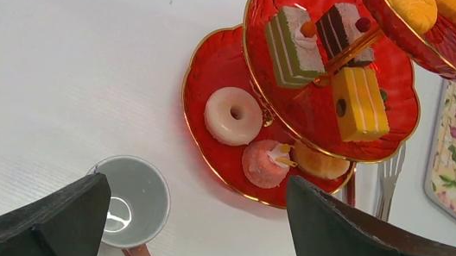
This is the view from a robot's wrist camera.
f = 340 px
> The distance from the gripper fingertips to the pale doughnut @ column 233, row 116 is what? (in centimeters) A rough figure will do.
25 centimeters
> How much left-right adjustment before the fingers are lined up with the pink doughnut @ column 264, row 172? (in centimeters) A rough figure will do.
right: 7 centimeters
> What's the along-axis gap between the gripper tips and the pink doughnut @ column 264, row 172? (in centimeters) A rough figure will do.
13 centimeters
